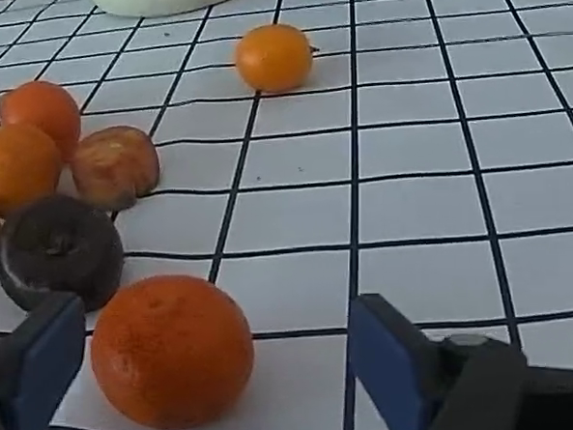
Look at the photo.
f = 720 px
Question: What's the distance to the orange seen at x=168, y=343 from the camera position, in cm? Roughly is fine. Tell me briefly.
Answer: The depth of the orange seen at x=168, y=343 is 17 centimeters.

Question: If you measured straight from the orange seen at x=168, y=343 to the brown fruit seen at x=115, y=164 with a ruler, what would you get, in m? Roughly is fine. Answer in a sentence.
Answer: The orange seen at x=168, y=343 and the brown fruit seen at x=115, y=164 sit about 0.12 meters from each other.

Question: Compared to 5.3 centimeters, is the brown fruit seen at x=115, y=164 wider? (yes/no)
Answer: No

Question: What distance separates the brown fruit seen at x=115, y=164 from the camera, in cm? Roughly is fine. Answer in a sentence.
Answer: Looking through the camera, the brown fruit seen at x=115, y=164 is about 28 centimeters away.

